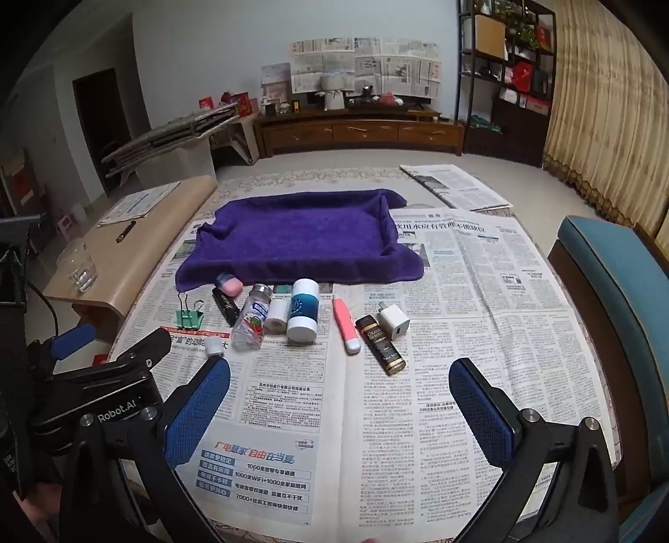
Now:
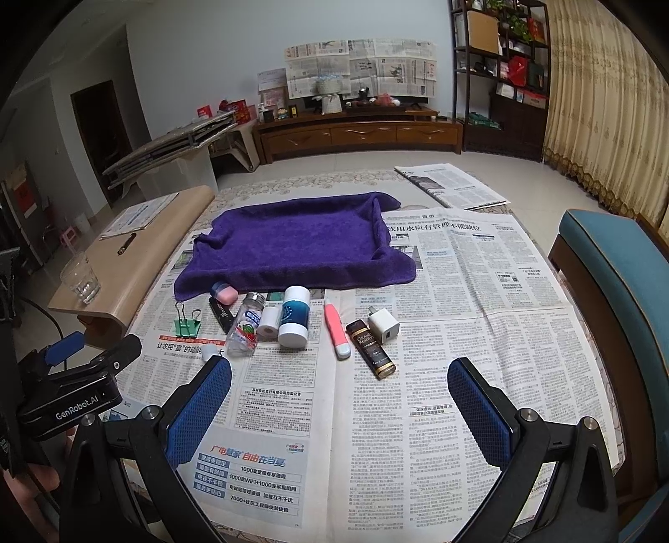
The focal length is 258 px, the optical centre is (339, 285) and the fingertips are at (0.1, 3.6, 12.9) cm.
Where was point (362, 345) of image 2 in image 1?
[372, 340]
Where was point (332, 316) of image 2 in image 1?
[341, 310]
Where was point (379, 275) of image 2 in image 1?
[388, 271]
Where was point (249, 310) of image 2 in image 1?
[256, 302]
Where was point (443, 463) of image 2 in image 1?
[452, 458]
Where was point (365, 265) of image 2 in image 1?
[374, 260]
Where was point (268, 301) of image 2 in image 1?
[274, 294]
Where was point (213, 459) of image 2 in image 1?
[218, 456]
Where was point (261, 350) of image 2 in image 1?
[268, 344]
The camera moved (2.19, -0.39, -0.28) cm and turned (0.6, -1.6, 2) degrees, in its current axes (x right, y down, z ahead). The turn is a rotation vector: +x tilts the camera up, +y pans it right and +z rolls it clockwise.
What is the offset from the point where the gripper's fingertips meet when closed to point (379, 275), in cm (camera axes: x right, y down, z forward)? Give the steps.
Match in image 1: (388, 271)
Lens distortion: small
With the camera's turn undone = (388, 271) rotated by (-0.6, 1.6, -2) degrees = (395, 272)
Shift in x = 395 − 379 = 16 px
Pixels from centre = 395 − 339 = 56 px
Depth = (focal length × move right − pixels from centre × move ahead) ÷ shift = (258 × 2.19 − 56 × (-0.28)) ÷ 16 = (565.02 − (-15.68)) ÷ 16 = 580.7 ÷ 16 = 36.3 cm
Right of the camera = (x − centre x) × depth ÷ focal length = (379 − 339) × 36.3 ÷ 258 = 5.6 cm
Down from the camera = (y − centre y) × depth ÷ focal length = (275 − 285) × 36.3 ÷ 258 = -1.4 cm
Offset = (right, down, depth) − fingertips = (5.6, -1.4, 36.3) − (0.1, 3.6, 12.9) = (5.5, -5.0, 23.4) cm
Between the fingers? no
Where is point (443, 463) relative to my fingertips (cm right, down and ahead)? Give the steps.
Match in image 1: (452, 458)
Lens distortion: too large to triangulate
Depth ≈ 19.4 cm
Right of the camera ≈ 10.2 cm
Down from the camera ≈ 17.5 cm
Offset = (right, down, depth) − fingertips = (10.2, 17.5, 19.4) − (0.1, 3.6, 12.9) = (10.1, 13.9, 6.5) cm
Between the fingers? no
